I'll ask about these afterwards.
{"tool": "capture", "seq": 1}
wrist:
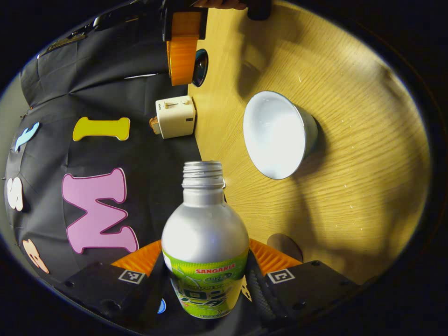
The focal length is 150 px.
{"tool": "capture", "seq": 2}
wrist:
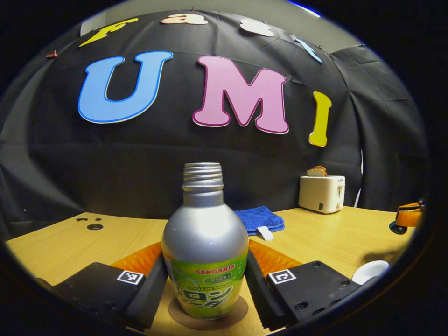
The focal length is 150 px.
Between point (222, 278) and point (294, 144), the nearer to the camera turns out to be point (222, 278).
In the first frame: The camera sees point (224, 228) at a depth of 8 cm.
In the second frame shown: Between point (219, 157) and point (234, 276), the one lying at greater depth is point (219, 157).
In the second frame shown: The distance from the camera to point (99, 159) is 35 cm.
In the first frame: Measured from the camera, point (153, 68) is 49 cm away.
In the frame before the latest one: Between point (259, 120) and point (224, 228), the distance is 12 cm.
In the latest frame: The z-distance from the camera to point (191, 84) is 40 cm.
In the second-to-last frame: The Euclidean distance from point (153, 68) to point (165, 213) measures 74 cm.
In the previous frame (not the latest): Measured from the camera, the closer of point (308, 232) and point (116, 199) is point (308, 232).
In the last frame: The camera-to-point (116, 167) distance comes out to 38 cm.
